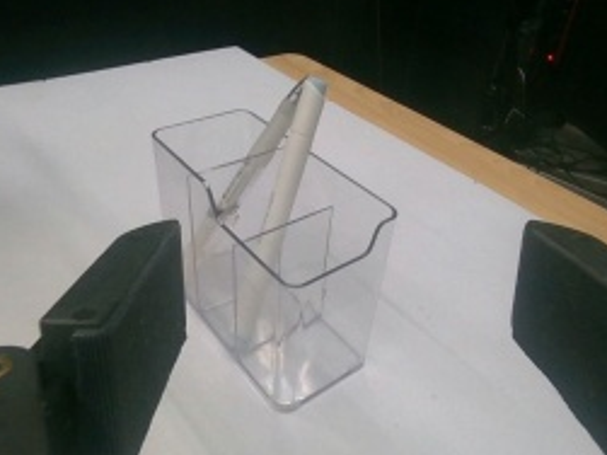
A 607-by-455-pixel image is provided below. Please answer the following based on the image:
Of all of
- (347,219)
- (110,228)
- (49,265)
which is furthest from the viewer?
(110,228)

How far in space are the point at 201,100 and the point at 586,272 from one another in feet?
1.72

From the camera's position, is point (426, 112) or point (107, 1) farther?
point (426, 112)

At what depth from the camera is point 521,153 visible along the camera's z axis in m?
2.01

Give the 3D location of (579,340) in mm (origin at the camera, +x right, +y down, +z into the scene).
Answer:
(42, 17, 82)

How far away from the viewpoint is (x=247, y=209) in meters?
0.30

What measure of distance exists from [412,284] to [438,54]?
1527mm

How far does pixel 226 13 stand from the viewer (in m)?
1.04

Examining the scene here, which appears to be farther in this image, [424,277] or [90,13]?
[90,13]

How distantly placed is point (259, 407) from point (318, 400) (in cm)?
3.0

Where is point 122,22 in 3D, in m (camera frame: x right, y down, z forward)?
(-0.304, -0.343, 0.868)

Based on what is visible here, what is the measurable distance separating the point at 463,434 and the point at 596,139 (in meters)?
1.86

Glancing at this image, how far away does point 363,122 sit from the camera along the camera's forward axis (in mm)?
544

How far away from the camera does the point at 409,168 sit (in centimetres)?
47.3

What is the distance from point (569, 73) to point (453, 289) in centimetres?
184.5

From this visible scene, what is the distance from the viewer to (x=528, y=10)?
1.82 m

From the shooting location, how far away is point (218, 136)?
0.30 m

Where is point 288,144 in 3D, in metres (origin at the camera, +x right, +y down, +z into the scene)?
(-0.007, -0.042, 0.264)

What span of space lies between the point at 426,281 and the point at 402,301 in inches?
1.06

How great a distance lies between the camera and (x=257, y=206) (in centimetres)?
30.2

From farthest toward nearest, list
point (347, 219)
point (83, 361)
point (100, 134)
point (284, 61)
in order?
1. point (284, 61)
2. point (100, 134)
3. point (347, 219)
4. point (83, 361)

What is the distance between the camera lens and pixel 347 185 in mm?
256

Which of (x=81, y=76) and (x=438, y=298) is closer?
(x=438, y=298)
